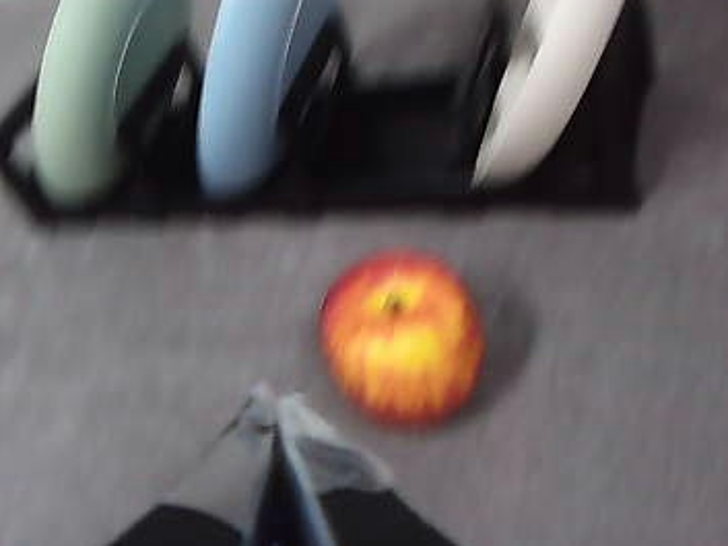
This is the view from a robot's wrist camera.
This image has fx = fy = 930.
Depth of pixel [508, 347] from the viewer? 44.5 centimeters
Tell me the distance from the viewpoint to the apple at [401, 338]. 38.3 centimeters
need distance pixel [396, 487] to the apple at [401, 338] 7.2 centimeters
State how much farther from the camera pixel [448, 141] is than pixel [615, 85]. 12.2 centimeters
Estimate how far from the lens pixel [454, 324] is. 39.0 centimeters
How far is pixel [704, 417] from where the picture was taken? 39.2 centimeters
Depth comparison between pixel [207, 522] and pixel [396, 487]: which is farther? pixel [396, 487]
